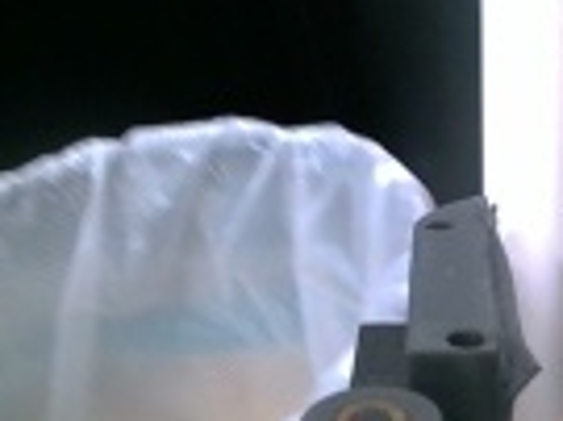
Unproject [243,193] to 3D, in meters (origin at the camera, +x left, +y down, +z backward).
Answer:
(0.011, -0.006, -0.316)

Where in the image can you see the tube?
[523,35]

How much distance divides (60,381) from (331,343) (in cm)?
11.1

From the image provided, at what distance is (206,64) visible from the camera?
1.731 meters

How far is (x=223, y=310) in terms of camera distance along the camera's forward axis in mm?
339

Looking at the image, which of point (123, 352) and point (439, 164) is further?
point (439, 164)

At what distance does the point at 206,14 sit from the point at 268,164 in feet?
4.838

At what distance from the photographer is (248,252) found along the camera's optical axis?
32.4 cm

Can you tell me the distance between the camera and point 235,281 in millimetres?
332

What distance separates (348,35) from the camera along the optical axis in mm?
1646

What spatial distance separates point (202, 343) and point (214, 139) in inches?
3.09

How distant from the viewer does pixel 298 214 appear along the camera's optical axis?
0.952 ft

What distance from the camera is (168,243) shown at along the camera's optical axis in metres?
0.336

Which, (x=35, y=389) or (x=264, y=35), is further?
(x=264, y=35)

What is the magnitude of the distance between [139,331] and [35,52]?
3.918 feet

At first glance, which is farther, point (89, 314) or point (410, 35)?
point (410, 35)

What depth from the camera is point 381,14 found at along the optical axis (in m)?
1.570

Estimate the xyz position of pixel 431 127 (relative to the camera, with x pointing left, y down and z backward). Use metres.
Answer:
(-0.270, -0.149, -1.599)
